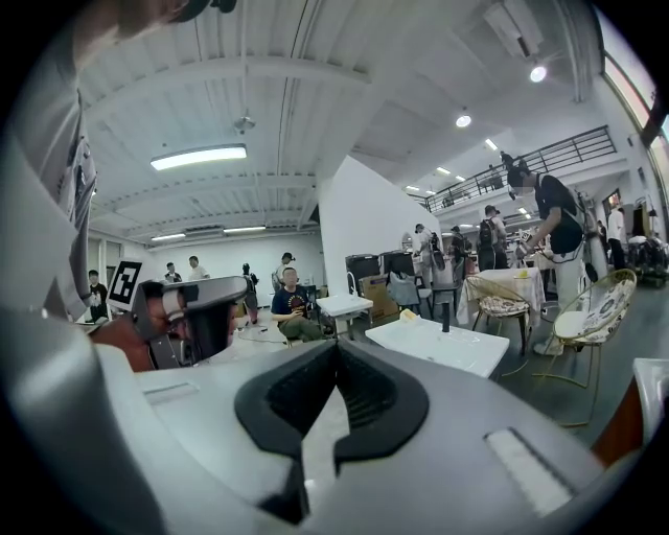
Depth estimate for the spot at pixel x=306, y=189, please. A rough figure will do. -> 3.1 meters
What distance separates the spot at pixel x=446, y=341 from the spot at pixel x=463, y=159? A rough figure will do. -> 7.6 meters
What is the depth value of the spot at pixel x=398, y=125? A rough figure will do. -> 4.4 meters
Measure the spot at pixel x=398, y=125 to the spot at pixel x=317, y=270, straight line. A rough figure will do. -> 5.9 meters
